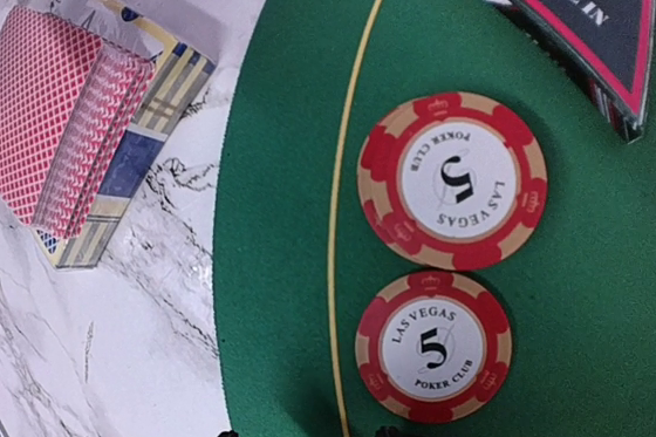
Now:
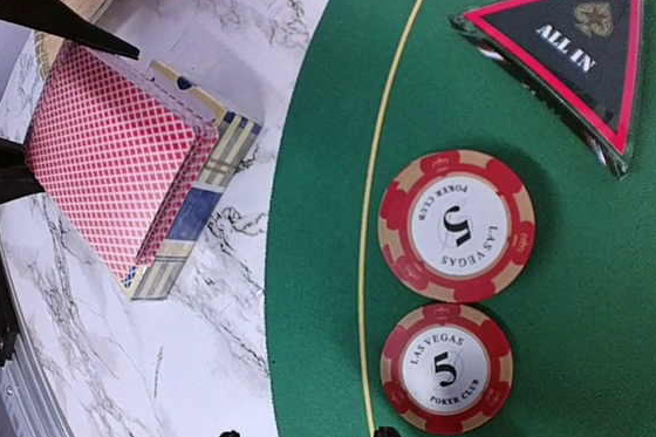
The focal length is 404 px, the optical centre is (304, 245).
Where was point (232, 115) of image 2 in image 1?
[183, 47]
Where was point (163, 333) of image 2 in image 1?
[93, 307]
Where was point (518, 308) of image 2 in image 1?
[517, 279]
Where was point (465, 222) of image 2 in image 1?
[467, 175]
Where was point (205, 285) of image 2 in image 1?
[142, 250]
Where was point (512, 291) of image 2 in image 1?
[511, 259]
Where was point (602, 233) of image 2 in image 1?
[609, 199]
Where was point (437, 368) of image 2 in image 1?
[424, 347]
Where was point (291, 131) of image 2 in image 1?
[250, 70]
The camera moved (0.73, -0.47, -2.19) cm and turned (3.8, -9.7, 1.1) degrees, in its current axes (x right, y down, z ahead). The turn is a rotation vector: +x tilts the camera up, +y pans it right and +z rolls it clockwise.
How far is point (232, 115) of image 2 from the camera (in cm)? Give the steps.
In image 1: (183, 47)
Lens distortion: too large to triangulate
Estimated depth ≈ 13.7 cm
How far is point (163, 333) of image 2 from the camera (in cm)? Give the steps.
In image 1: (93, 307)
Lens distortion: too large to triangulate
Estimated depth ≈ 17.7 cm
